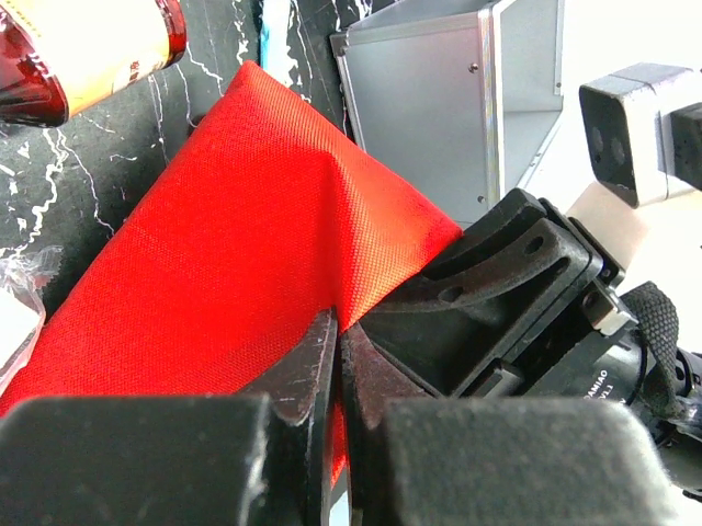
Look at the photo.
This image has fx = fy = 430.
### Camera-wise, the surface at [233, 126] or the surface at [178, 73], which is closer?
The surface at [233, 126].

### Does the surface at [196, 112] lie beyond 0.1 m of the camera?
Yes.

### what is distance of the surface at [468, 196] to the camera
Give it in m.
0.322 m.

### Say the depth of the surface at [29, 385]. Give it in m.
0.163 m.

